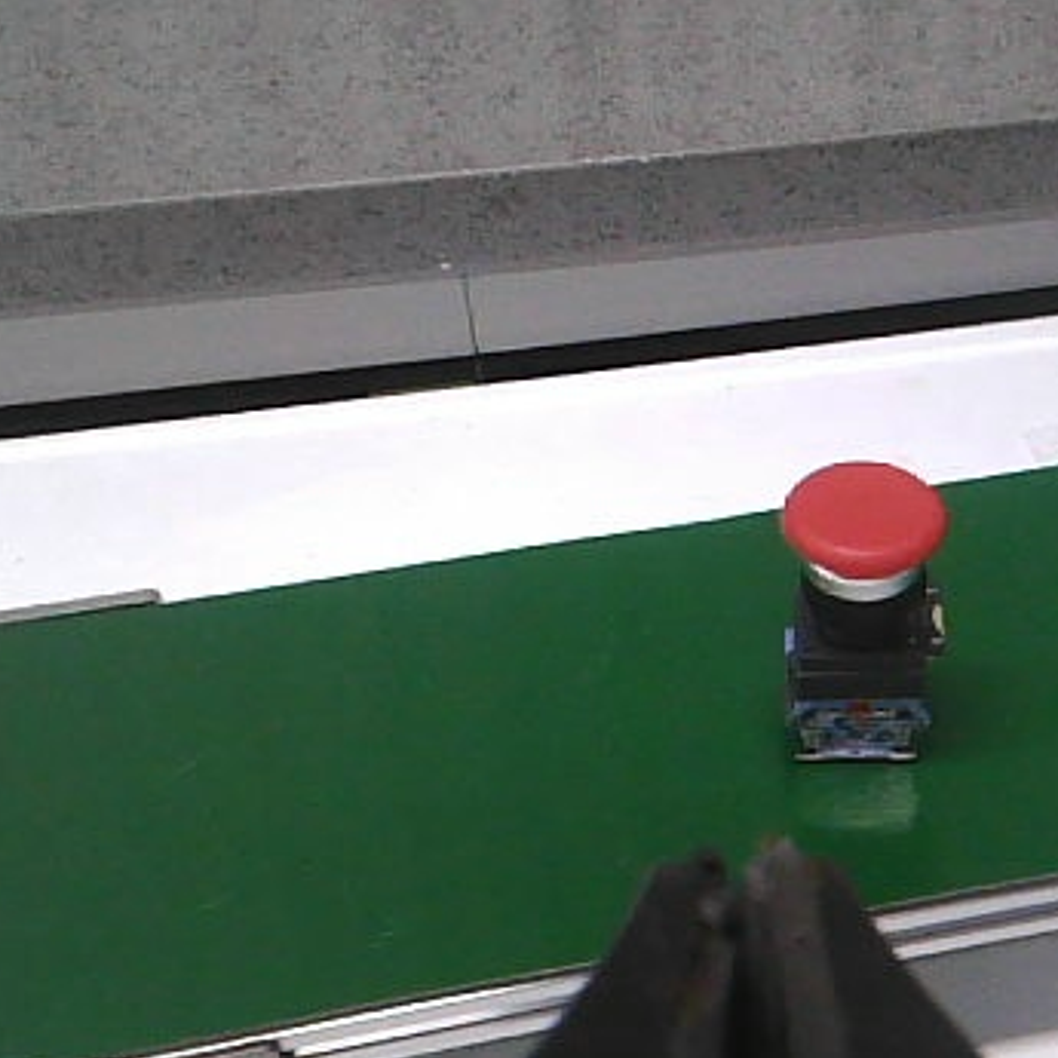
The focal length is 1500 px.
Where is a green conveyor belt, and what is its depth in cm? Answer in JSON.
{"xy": [145, 829], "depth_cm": 37.4}
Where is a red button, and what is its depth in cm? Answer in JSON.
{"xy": [869, 522], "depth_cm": 33.5}
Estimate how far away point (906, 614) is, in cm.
34.8
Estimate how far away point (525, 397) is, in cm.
61.3
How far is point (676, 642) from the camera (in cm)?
41.8
